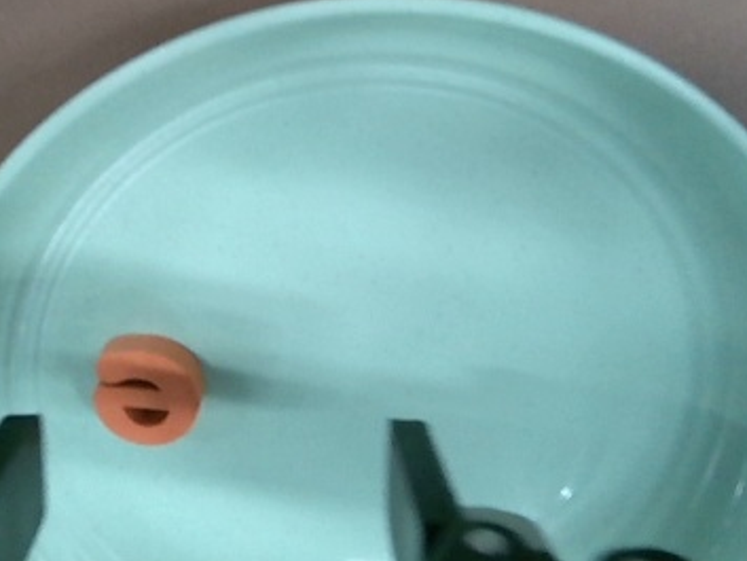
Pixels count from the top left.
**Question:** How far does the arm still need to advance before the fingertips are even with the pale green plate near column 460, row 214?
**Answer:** 20mm

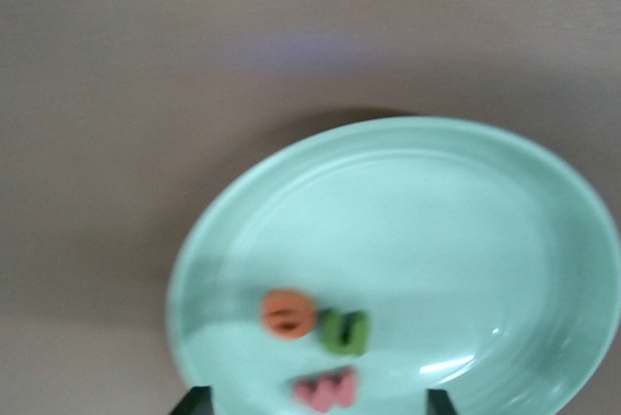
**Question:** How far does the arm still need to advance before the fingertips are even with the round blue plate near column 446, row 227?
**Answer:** 32mm

